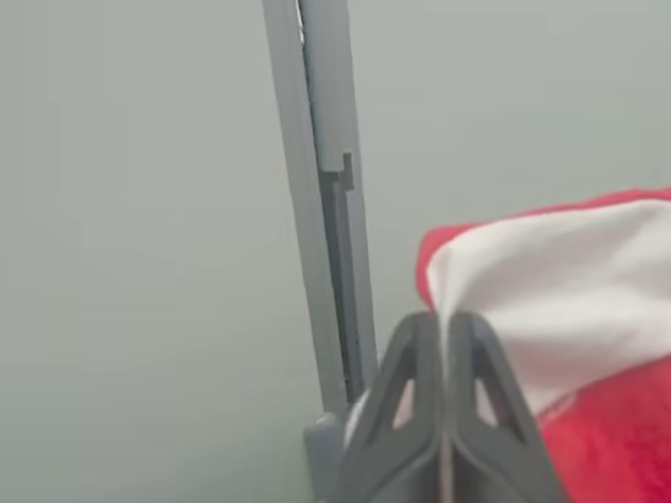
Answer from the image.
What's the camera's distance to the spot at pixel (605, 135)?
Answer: 820 mm
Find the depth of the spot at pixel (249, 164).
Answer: 634 mm
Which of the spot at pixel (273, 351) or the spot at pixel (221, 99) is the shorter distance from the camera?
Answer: The spot at pixel (221, 99)
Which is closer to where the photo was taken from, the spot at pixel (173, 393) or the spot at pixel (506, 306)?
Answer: The spot at pixel (506, 306)
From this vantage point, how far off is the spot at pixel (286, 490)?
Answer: 762 mm
